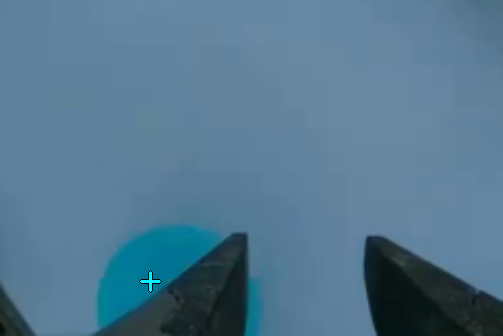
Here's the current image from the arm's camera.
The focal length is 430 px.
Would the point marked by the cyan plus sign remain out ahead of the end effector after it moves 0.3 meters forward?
nope
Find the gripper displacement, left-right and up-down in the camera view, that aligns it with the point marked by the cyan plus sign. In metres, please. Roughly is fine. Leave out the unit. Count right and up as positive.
[-0.10, -0.14]
